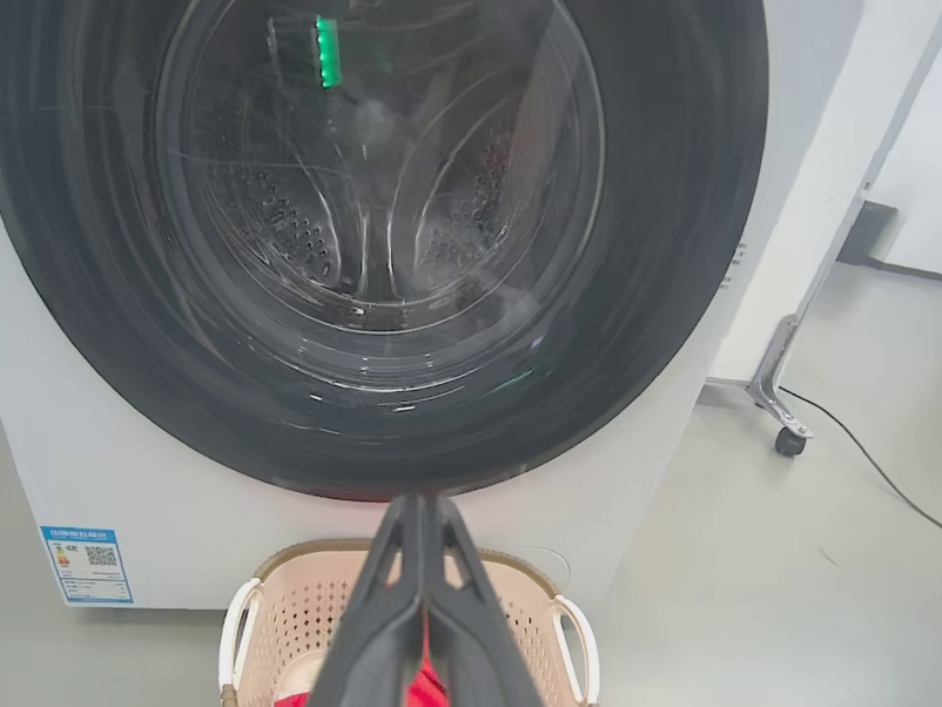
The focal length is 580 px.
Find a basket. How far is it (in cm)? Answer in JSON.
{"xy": [290, 600], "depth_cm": 51.4}
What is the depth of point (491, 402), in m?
0.43
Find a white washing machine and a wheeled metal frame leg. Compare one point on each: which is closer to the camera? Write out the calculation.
White washing machine: at (352, 230), depth ≈ 43.2 cm
Wheeled metal frame leg: at (796, 432), depth ≈ 106.8 cm
Comparison: 43.2 < 106.8
Answer: white washing machine
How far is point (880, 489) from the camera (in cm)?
102.2
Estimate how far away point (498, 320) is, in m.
0.45
